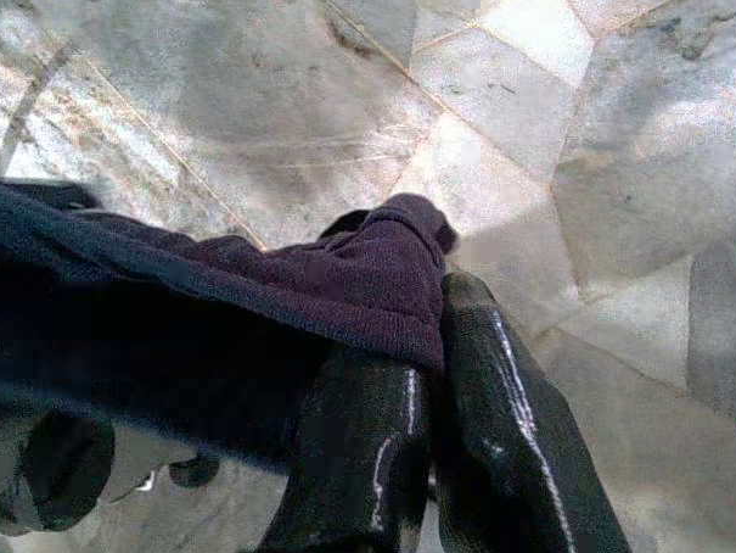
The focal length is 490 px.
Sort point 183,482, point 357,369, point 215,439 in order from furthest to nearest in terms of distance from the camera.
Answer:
point 183,482 > point 215,439 > point 357,369

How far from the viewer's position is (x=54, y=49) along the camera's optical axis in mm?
796

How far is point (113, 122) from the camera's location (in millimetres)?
772

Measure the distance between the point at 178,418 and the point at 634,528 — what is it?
78.2 centimetres

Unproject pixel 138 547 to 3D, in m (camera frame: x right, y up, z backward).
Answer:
(-0.329, -0.387, -0.695)

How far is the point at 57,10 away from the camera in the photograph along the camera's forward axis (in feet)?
2.63

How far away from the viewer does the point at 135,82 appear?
0.77 metres

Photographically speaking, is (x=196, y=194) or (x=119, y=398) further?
(x=196, y=194)

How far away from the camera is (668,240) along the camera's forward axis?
683mm

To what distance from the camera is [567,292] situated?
692mm

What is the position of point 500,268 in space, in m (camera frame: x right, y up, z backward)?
(0.189, 0.011, -0.701)

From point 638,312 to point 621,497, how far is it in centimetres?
26.0

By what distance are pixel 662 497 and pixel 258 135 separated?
0.78 metres

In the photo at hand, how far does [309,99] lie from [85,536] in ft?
2.37

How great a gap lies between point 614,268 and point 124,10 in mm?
858

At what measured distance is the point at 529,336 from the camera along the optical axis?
693 millimetres

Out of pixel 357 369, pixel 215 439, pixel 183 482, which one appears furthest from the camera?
pixel 183 482

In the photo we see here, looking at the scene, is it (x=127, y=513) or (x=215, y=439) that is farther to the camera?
(x=127, y=513)

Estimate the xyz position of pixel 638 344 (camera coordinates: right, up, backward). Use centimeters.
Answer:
(37.6, -9.4, -68.3)

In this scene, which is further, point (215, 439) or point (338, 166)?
point (338, 166)

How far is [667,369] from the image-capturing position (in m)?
0.68

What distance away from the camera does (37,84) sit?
79.3 cm

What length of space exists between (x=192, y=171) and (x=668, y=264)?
0.71m
